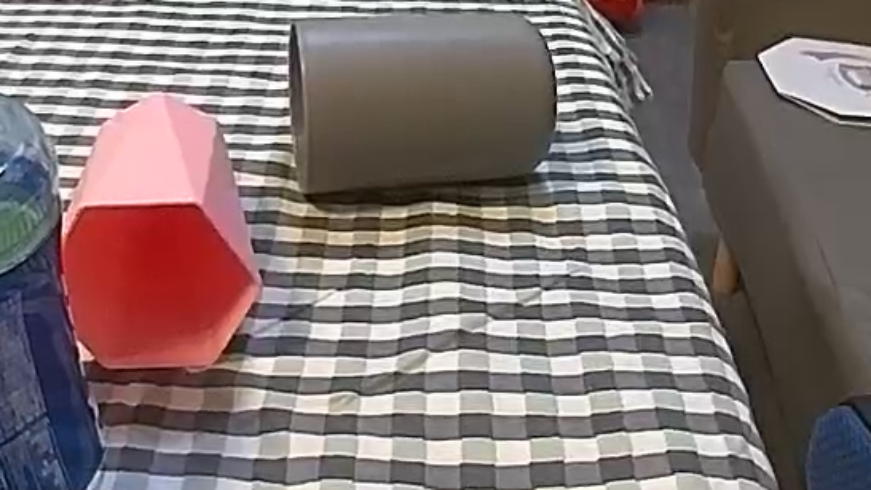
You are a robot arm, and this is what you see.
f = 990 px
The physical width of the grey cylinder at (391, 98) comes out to 6.8 centimetres.
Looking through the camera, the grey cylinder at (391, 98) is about 36.9 centimetres away.
